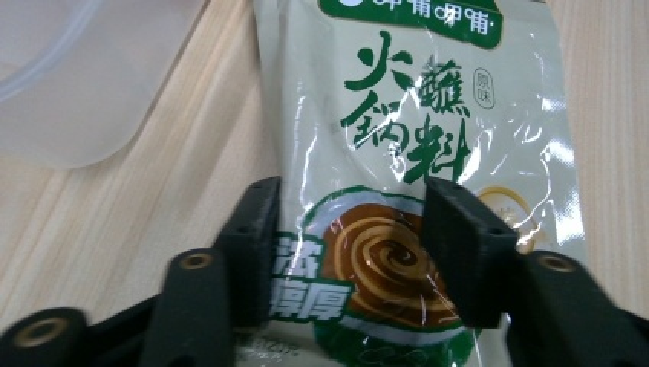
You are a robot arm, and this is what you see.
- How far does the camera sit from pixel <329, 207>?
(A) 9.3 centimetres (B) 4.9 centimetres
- A
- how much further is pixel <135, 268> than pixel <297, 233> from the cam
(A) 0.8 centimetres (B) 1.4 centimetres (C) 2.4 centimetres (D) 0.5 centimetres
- C
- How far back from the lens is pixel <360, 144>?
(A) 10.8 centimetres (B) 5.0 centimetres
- A
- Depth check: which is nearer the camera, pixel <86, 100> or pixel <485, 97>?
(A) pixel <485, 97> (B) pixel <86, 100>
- B
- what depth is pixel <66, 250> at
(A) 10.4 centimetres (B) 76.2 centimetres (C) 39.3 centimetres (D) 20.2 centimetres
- A
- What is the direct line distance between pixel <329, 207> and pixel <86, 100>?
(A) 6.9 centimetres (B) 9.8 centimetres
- A
